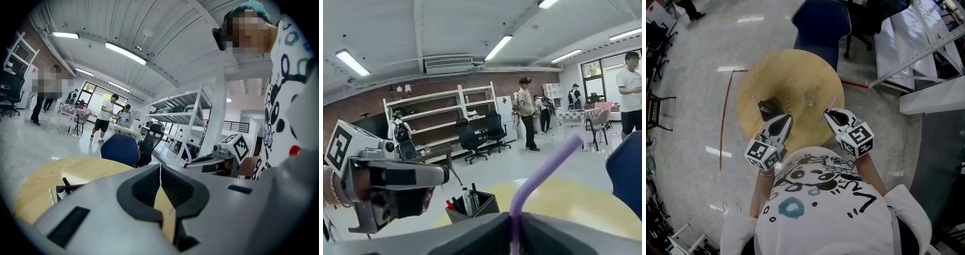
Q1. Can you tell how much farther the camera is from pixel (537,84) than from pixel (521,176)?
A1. 3.20 metres

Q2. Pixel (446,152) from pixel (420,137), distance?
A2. 2.30 metres

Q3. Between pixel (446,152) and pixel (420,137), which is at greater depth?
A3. pixel (420,137)

